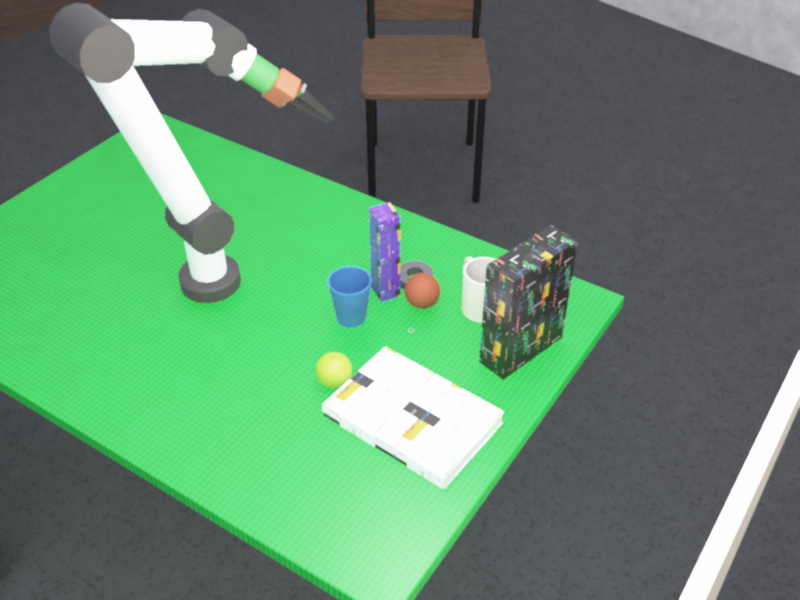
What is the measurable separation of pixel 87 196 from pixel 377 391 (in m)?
0.857

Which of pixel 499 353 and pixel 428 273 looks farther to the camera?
pixel 428 273

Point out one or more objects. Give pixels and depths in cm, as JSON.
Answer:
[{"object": "box", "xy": [526, 300], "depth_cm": 150.5}]

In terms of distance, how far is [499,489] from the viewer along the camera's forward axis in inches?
97.90

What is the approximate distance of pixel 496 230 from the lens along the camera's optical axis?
3.308 m

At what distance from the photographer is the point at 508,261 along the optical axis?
1483mm

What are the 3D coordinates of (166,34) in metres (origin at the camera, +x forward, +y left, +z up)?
(1.472, 0.368, 0.418)

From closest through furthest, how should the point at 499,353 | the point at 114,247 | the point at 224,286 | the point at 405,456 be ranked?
the point at 405,456
the point at 499,353
the point at 224,286
the point at 114,247

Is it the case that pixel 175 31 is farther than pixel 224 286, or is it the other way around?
pixel 224 286

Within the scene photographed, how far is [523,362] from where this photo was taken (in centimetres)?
161.5

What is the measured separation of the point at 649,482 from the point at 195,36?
167.0cm

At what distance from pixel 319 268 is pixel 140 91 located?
0.525 metres

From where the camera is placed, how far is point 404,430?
1481mm

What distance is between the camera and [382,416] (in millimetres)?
1503

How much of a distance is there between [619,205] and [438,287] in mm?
1892

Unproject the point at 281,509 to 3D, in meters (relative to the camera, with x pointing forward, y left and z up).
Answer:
(1.404, 0.178, -0.315)

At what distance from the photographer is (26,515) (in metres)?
2.429

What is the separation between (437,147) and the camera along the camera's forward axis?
12.139 ft
